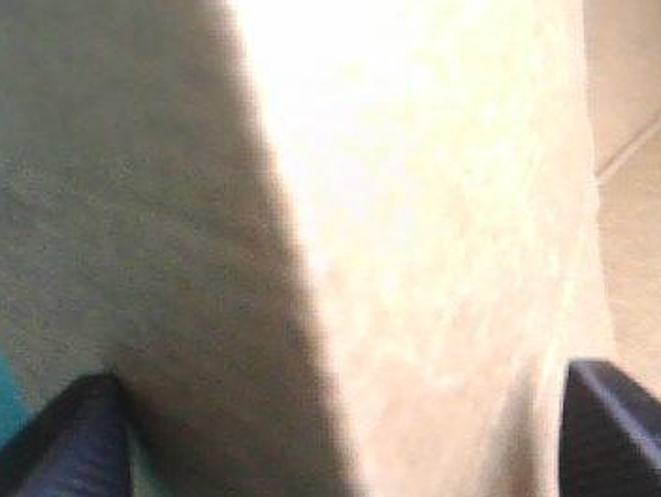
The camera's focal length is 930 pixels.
- the surface at (345, 70) camera range (centimeters): 7.7
- Euclidean distance the surface at (483, 488) to the surface at (371, 334) (centimeters): 4.0
- the surface at (475, 38) camera distance (centimeters): 10.0
- farther one between the surface at (483, 488) and the surface at (420, 375): surface at (483, 488)
- the surface at (358, 177) depth from viewpoint (centimeters): 8.1
- the surface at (358, 177) to the surface at (420, 375) straight line (centimeters): 2.6
